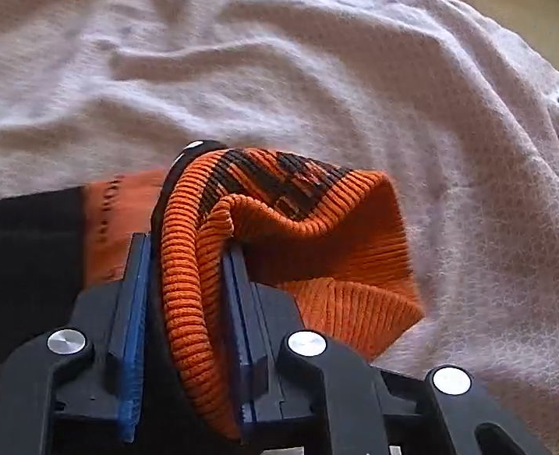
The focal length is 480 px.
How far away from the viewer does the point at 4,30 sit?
23.0cm

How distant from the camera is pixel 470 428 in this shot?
0.212 ft

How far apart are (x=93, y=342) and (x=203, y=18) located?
0.188 meters

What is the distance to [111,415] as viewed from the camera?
0.064m

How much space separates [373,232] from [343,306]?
22mm

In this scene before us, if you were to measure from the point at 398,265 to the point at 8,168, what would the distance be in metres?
0.159

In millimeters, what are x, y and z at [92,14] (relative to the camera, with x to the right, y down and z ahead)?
(-103, -118, 233)

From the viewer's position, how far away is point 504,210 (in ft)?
0.543

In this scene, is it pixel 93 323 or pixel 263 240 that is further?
pixel 263 240

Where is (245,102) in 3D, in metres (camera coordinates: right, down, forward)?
(-0.014, -0.052, 0.196)

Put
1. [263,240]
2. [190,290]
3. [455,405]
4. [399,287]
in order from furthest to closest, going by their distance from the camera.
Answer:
[399,287], [263,240], [190,290], [455,405]

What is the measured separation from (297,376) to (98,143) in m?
0.146

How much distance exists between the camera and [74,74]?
0.207 metres

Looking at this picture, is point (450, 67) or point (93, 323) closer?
point (93, 323)

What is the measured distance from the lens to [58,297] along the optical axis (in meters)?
0.152

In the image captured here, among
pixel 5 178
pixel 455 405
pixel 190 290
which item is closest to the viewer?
pixel 455 405

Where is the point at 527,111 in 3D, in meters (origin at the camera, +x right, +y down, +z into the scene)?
(0.106, -0.042, 0.179)

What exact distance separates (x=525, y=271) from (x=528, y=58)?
107mm

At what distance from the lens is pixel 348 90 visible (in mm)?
200

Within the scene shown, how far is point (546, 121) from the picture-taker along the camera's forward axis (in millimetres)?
175

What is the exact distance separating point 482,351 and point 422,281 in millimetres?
33

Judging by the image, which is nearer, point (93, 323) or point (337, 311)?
point (93, 323)

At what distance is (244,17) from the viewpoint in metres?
0.218
